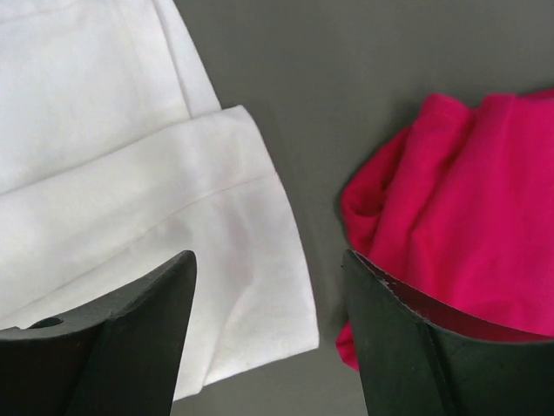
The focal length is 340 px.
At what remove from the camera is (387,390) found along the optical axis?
0.092 metres

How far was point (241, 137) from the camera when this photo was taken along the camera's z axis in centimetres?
20.7

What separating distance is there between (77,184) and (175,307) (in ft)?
0.411

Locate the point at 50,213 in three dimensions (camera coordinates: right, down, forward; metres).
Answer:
(-0.132, 0.003, 0.197)

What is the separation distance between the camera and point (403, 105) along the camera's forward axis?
219 millimetres

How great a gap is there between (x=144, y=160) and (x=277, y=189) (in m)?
0.081

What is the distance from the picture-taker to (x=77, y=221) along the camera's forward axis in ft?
0.652

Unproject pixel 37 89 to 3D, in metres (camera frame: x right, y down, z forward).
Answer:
(-0.136, -0.067, 0.192)

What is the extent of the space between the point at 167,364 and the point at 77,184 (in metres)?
0.137

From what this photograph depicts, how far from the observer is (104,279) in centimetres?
20.3

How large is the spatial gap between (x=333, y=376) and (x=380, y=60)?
0.207m

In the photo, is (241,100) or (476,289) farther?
(241,100)

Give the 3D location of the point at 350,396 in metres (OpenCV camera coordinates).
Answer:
(0.050, 0.127, 0.227)

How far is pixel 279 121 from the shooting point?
0.211 m

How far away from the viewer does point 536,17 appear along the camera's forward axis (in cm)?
22.6

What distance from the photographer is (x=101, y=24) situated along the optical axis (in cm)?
19.4

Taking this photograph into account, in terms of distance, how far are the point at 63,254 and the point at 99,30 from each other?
0.131 meters

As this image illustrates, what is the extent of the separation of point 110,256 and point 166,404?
0.393 ft

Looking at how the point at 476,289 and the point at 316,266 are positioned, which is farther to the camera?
the point at 316,266

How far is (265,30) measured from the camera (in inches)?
8.12
